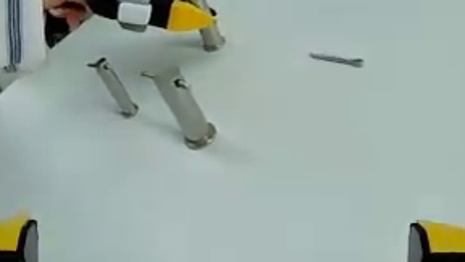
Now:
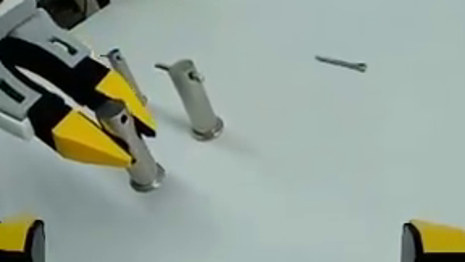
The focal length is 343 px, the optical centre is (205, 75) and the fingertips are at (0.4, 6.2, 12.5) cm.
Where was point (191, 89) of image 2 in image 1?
[179, 97]
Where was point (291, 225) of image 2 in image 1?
[290, 233]
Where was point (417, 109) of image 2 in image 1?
[416, 103]
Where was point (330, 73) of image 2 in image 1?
[325, 70]
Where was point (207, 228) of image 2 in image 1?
[204, 234]
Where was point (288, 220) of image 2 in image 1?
[286, 228]
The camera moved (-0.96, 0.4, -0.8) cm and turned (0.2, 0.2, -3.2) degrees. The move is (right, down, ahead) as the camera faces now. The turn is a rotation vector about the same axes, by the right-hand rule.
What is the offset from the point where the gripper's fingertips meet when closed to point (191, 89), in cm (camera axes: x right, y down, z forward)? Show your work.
In image 1: (179, 97)
Lens distortion: small
With the camera's turn undone = (179, 97) rotated by (-0.2, -0.2, 3.2) degrees = (177, 97)
Disparity in x = 177 - 191 = -14 px
Pixels from centre = 177 - 205 = -28 px
Depth = (focal length * move right - pixels from centre * move ahead) / disparity = (343 * (-0.96) - (-28) * (-0.8)) / (-14) = (-329.28 - 22.4) / (-14) = -351.68 / (-14) = 25.1 cm
Right of the camera = (x - centre x) * depth / focal length = (191 - 205) * 25.1 / 343 = -1.0 cm
Down from the camera = (y - centre y) * depth / focal length = (89 - 75) * 25.1 / 343 = 1.0 cm
From the fingertips = (right, down, depth) - fingertips = (-1.0, 1.0, 25.1) - (0.4, 6.2, 12.5) = (-1.4, -5.2, 12.6) cm
Between the fingers? no
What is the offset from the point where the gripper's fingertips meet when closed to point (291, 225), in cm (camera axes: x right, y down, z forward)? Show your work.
In image 1: (290, 233)
Lens distortion: large, but it mostly cancels out here
With the camera's turn undone = (290, 233) rotated by (-0.2, -0.2, 3.2) degrees = (280, 239)
Disparity in y = 239 - 225 = 14 px
Pixels from centre = 239 - 75 = 164 px
Depth = (focal length * move down - pixels from centre * move ahead) / disparity = (343 * 0.4 - 164 * (-0.8)) / 14 = (137.2 - (-131.2)) / 14 = 268.4 / 14 = 19.2 cm
Right of the camera ~ 5.3 cm
Down from the camera ~ 9.2 cm
From the fingertips = (right, down, depth) - fingertips = (5.3, 9.2, 19.2) - (0.4, 6.2, 12.5) = (4.9, 3.0, 6.7) cm
Between the fingers? no
